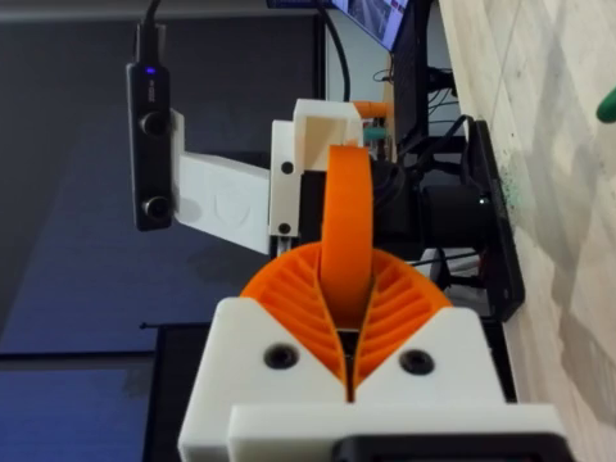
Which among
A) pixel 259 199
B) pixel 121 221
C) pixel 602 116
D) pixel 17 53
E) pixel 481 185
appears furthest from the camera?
pixel 17 53

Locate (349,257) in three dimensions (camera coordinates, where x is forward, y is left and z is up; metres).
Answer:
(0.140, -0.013, -0.008)

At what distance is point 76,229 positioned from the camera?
251.1cm

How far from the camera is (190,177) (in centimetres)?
35.5

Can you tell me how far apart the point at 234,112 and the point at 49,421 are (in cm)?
177.0

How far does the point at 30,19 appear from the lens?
2991 millimetres

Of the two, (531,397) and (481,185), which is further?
(481,185)

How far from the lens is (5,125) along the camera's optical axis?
9.014 ft

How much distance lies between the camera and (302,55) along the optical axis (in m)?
2.77

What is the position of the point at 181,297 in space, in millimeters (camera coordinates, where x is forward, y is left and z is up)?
(2348, 615, -323)

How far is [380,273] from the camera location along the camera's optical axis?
0.474 feet

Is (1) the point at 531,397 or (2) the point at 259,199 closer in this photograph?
(2) the point at 259,199

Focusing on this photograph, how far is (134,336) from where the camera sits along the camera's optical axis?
7.545ft

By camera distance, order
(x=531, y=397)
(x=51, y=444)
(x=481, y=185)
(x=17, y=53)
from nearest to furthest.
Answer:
(x=531, y=397) < (x=481, y=185) < (x=51, y=444) < (x=17, y=53)

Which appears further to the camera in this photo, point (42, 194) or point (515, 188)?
point (42, 194)

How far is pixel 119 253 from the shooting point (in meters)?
2.45

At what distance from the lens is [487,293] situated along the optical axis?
44.0 centimetres

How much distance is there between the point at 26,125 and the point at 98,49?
61.0 cm

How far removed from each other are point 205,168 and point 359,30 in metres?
2.66

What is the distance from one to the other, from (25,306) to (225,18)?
1.96 m

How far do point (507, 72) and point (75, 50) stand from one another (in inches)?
121.61

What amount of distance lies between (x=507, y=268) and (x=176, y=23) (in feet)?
9.86

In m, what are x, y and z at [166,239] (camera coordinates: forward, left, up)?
(2.455, 0.722, -0.042)
